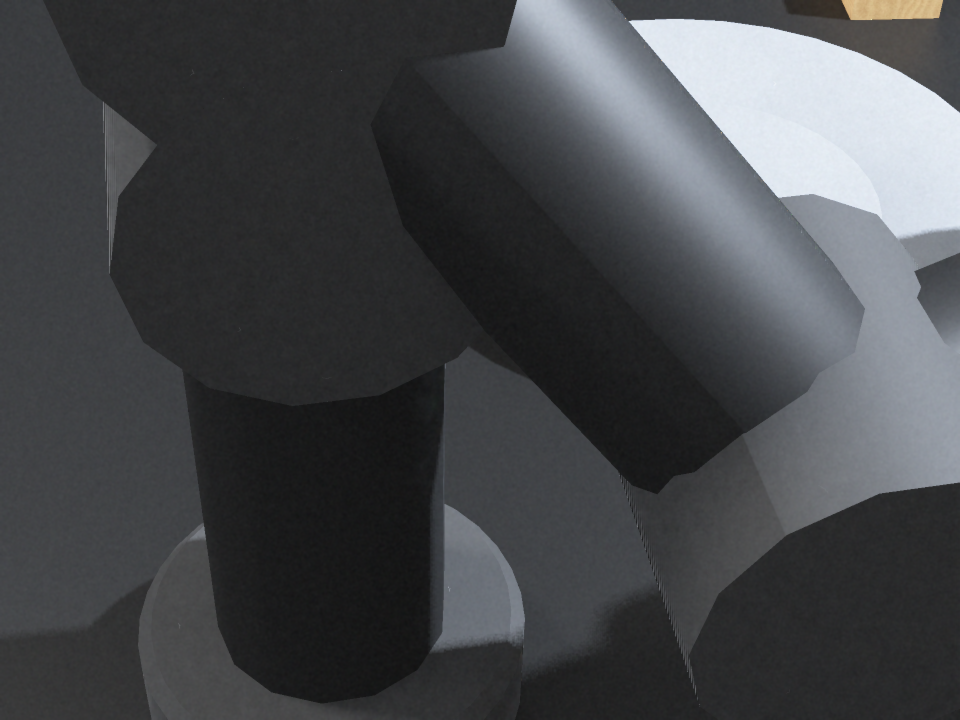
Tell which is farther away: pixel column 925, row 221 or pixel column 483, row 602. pixel column 925, row 221
Tell which is farther away: pixel column 639, row 546 or pixel column 836, row 73. pixel column 836, row 73
Tell which is farther away: pixel column 219, row 473 or pixel column 627, row 531. pixel column 627, row 531
I'd like the distance from the camera to pixel column 65, row 630. Answer in centimetres. Round it. around 50 centimetres
Give an estimate of the distance between pixel column 65, row 630 and pixel column 219, row 473. Answer in centimetres. Round it. around 14 centimetres
